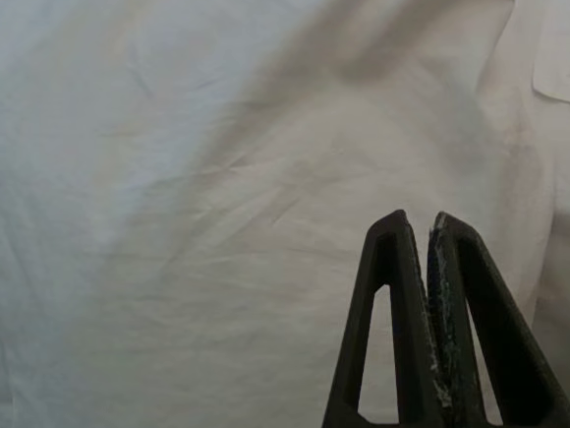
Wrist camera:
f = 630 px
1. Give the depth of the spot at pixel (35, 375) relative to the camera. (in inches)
12.4 in or so.
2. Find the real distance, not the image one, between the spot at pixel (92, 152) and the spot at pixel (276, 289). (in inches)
Estimated: 4.2 in.
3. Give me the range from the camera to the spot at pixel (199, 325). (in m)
It's about 0.291 m away.
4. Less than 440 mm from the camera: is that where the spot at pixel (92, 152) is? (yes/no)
Yes
